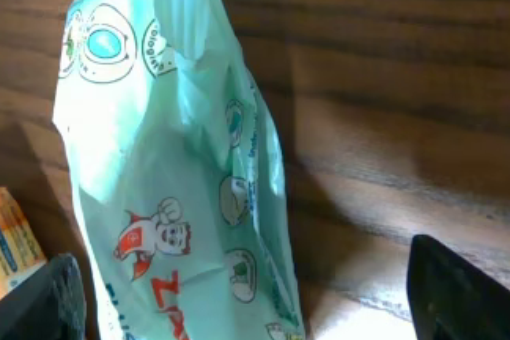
Need to align with the green packet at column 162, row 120: what's my horizontal and vertical correction (cm)? A rough figure will do.
Answer:
left 1 cm; up 3 cm
